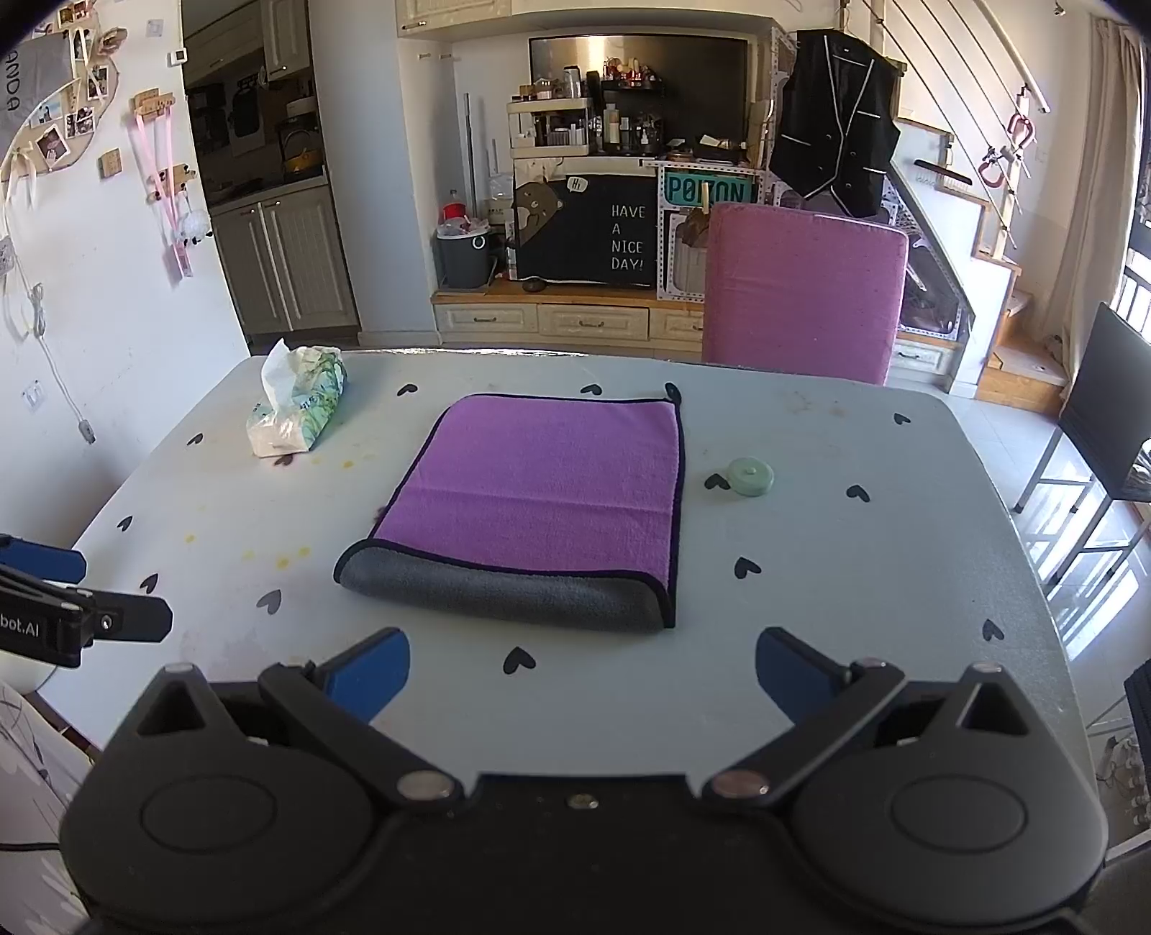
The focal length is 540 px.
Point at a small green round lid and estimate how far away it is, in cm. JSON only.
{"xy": [749, 475], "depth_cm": 53.1}
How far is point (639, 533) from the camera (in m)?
0.489
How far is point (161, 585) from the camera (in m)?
0.446
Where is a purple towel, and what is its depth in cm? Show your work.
Position in the image: (557, 498)
Edge pixels: (392, 499), (677, 517)
Apparent span = sqrt((677 - 392)^2 + (517 - 499)^2) = 286 px
Real span: about 28.9 cm
Distance = focal length * real span / apparent span = 540 * 28.9 / 286 = 54.6 cm
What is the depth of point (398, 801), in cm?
5.1
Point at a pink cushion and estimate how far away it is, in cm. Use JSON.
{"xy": [805, 293], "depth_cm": 170.3}
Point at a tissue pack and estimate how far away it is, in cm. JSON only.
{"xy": [306, 377], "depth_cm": 62.2}
